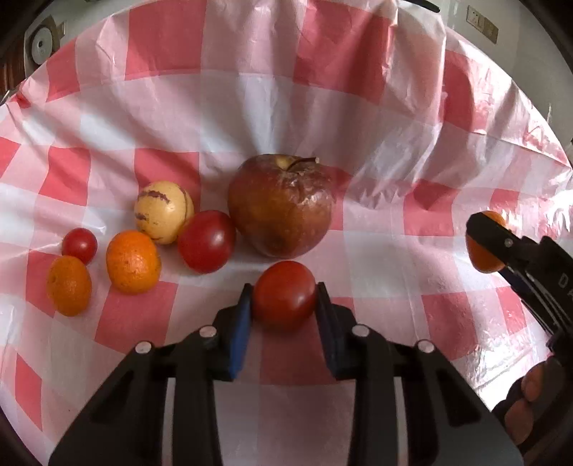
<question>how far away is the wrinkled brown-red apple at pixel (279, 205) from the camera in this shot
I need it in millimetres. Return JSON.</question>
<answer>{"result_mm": 110}</answer>
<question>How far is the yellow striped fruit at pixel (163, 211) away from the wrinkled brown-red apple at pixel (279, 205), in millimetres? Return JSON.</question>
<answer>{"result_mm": 72}</answer>
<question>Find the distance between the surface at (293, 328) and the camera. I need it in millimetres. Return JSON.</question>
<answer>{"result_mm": 109}</answer>
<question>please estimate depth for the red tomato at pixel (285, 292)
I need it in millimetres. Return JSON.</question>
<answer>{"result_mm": 106}</answer>
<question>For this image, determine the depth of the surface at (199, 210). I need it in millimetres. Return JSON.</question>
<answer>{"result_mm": 161}</answer>
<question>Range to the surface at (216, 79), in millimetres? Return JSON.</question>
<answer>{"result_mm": 100}</answer>
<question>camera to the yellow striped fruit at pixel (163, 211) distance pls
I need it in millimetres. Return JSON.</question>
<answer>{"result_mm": 119}</answer>
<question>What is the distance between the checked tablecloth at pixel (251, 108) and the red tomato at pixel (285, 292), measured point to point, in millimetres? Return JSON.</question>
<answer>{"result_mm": 107}</answer>
